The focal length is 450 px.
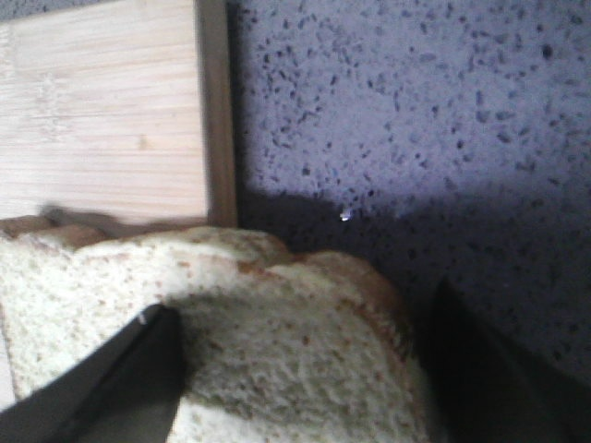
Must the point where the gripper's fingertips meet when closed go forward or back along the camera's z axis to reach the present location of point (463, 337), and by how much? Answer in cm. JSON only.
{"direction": "back", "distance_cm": 2.3}

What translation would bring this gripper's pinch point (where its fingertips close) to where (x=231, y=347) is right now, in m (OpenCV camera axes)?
(-0.019, 0.003, 0.002)

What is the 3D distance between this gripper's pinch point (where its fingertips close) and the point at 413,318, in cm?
3.5

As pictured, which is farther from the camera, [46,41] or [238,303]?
[46,41]

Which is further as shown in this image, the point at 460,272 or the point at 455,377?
the point at 460,272

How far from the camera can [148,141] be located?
0.460ft

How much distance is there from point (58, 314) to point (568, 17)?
0.165m

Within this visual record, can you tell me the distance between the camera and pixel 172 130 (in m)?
0.136

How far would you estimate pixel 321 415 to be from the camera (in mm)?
111

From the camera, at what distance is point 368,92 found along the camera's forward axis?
127mm

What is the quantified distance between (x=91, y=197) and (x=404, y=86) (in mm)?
108

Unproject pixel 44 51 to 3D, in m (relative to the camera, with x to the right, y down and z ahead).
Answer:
(-0.082, -0.053, 0.152)

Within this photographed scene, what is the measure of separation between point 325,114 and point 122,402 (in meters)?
0.090

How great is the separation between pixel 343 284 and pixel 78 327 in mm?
90

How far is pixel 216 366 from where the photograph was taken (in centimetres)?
12.1

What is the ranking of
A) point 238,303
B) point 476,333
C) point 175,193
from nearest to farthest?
point 476,333, point 238,303, point 175,193

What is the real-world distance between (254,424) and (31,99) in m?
0.130

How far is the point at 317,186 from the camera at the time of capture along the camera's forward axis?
137 mm

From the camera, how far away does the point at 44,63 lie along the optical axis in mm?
153

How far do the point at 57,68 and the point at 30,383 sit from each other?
10.9 centimetres

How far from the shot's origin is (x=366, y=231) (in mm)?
133

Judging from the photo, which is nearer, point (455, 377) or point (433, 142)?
point (455, 377)

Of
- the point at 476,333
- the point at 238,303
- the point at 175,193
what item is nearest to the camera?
the point at 476,333

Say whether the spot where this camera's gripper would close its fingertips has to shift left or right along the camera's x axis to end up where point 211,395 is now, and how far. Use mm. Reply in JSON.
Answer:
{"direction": "left", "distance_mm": 25}

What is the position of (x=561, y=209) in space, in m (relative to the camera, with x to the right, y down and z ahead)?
(0.065, 0.000, 0.112)

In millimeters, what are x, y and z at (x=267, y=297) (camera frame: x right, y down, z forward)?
(-6, 21, 112)

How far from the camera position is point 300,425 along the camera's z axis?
11.4 cm
